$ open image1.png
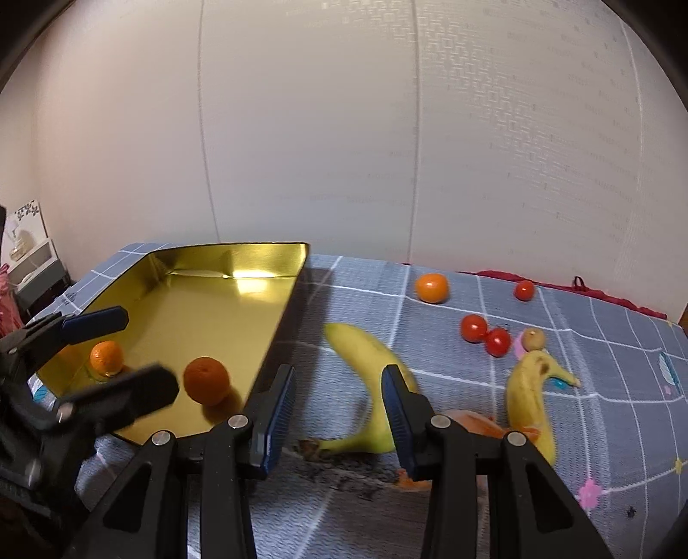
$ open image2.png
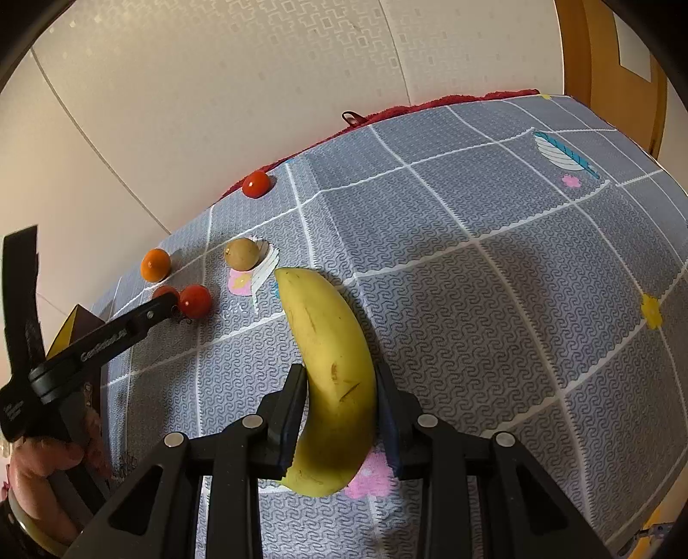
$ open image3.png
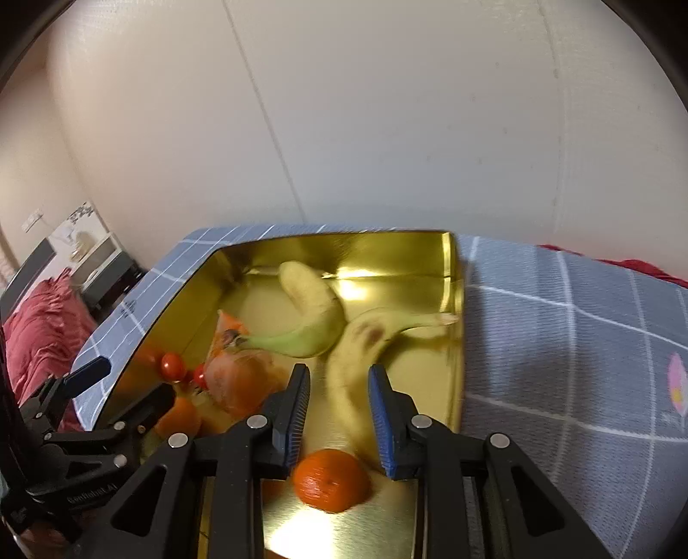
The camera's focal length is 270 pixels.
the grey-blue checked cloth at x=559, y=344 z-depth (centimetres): 15.0
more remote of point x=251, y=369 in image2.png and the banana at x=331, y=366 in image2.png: point x=251, y=369 in image2.png
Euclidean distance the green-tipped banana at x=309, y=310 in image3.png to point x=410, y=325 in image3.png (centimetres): 7.4
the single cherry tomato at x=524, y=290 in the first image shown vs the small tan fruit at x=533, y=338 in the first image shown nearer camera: small tan fruit
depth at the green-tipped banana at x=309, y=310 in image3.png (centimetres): 19.1
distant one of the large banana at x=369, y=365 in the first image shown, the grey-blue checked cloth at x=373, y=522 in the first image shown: large banana
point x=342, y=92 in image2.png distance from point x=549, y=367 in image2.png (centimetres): 34.1
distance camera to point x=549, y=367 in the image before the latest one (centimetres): 9.9
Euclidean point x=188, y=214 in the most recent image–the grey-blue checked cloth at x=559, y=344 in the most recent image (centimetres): 82.6
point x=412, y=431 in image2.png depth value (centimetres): 7.2
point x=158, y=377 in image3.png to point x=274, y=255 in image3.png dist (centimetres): 19.0
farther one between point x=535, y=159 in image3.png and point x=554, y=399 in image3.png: point x=535, y=159 in image3.png
